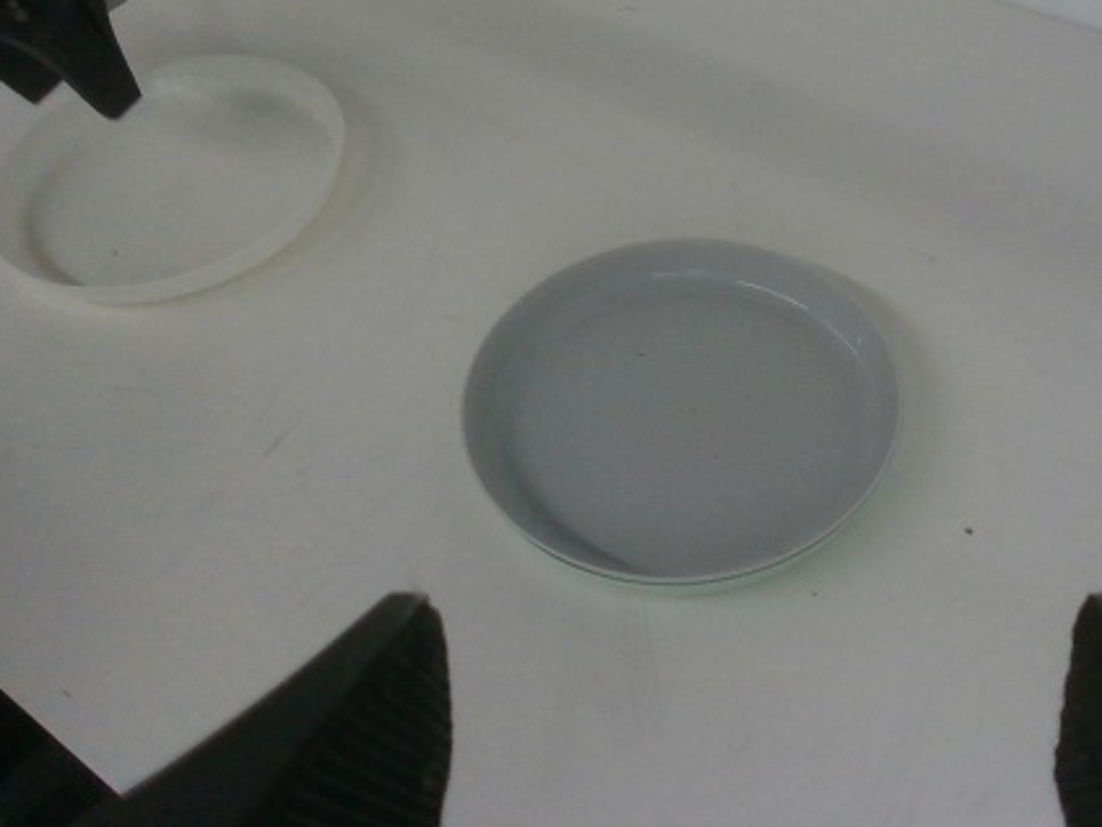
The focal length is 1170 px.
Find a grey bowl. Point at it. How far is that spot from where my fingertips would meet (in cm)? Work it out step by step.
Where the fingertips would meet: at (762, 670), depth ≈ 11.9 cm
Grey bowl: at (695, 406), depth ≈ 51.7 cm
Forward = object depth - fingertip depth = 51.7 - 11.9 = 39.8 cm
Right of the fingertips ≈ -0.8 cm
Down from the fingertips ≈ -0.9 cm
Distance = √(forward² + right² + down²) = √(39.8² + (-0.8)² + (-0.9)²) = 39.8 cm
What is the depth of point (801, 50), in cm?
66.3
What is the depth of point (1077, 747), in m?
0.114
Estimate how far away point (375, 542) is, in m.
0.489
